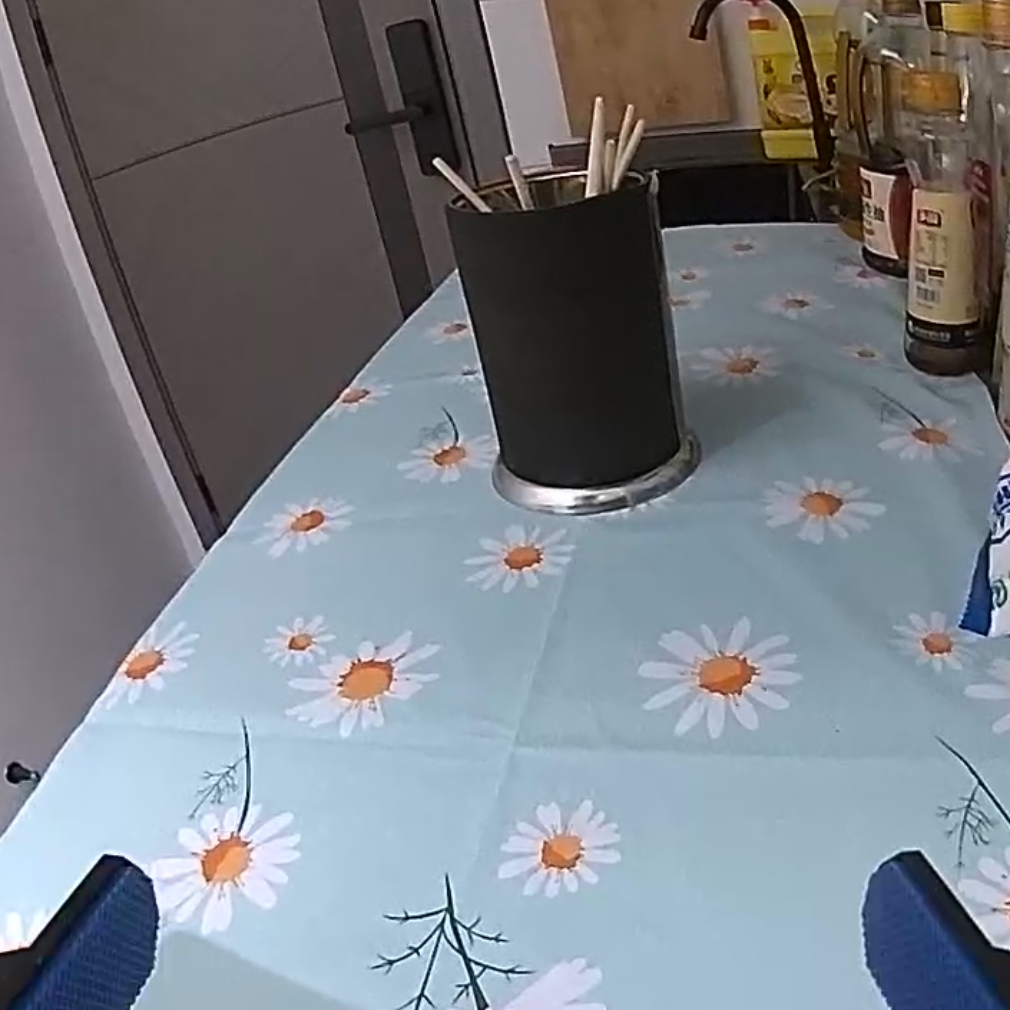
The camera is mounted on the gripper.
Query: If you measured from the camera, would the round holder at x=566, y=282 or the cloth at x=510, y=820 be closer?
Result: the cloth
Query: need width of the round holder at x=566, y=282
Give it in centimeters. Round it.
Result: roughly 10 cm
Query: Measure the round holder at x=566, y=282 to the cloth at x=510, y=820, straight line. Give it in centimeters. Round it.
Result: roughly 24 cm
